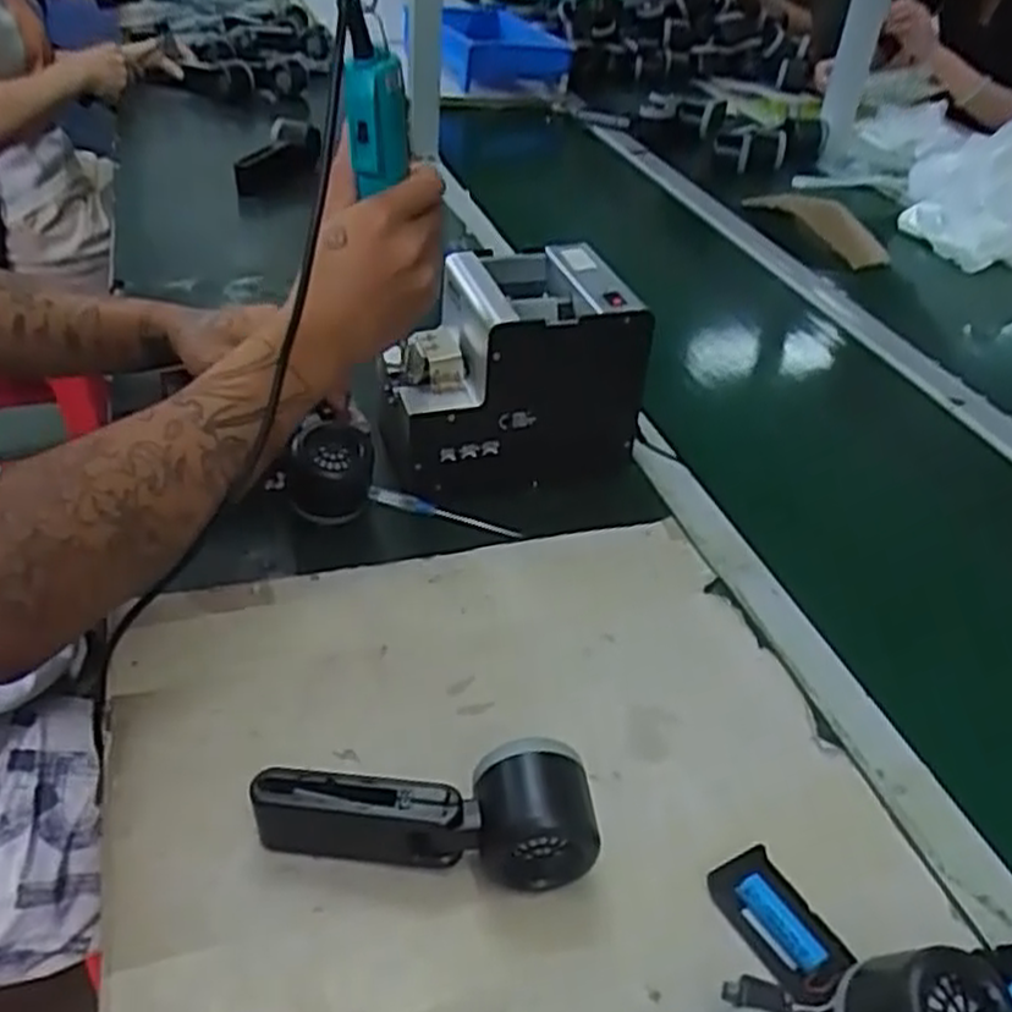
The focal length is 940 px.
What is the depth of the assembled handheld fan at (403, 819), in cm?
46.4
